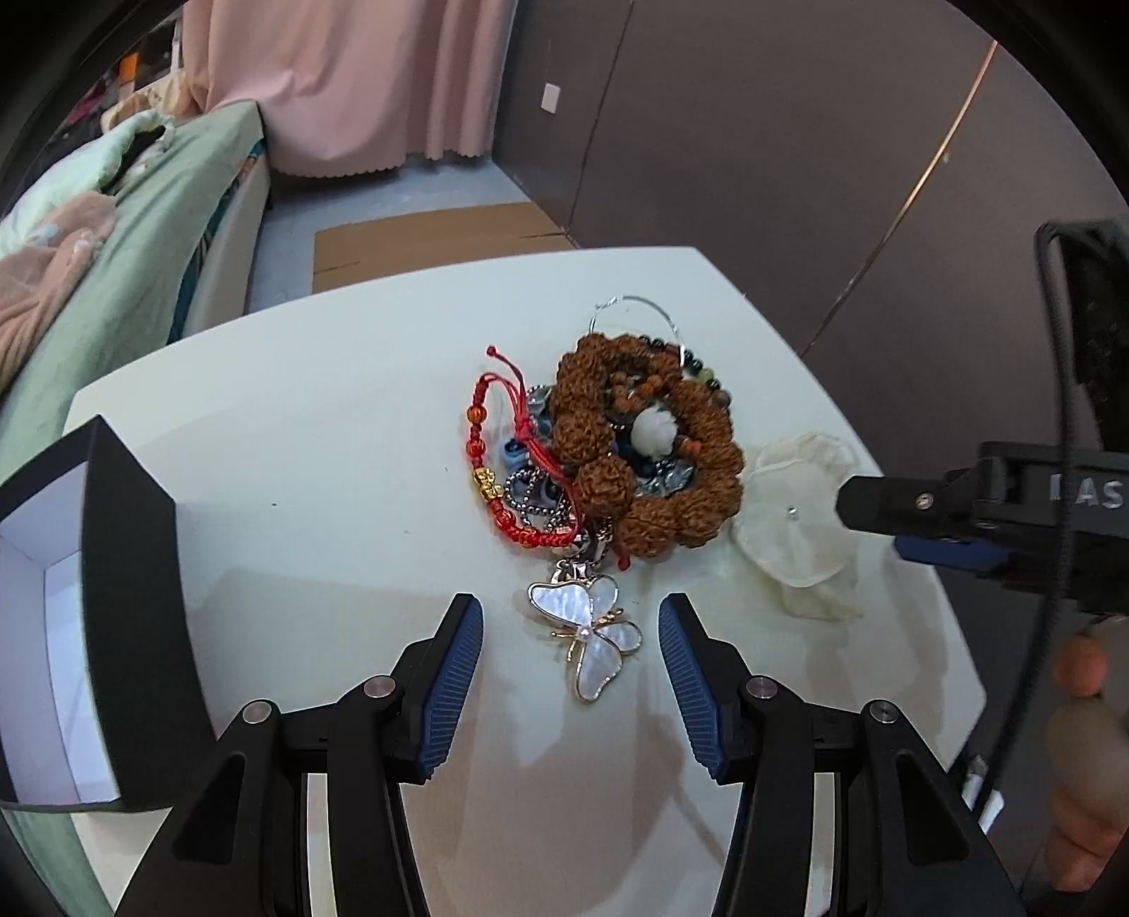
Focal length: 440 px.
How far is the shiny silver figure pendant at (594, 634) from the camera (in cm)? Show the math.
True size ≈ 4.1 cm
Endpoints: (558, 562), (615, 676)
Size in the image = √((615 − 558)² + (676 − 562)²) = 127 px
Depth = focal length × true size ÷ size in the image = 440 × 4.1 ÷ 127 = 14.2 cm
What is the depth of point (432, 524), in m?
0.14
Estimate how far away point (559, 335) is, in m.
0.20
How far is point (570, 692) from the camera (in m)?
0.12
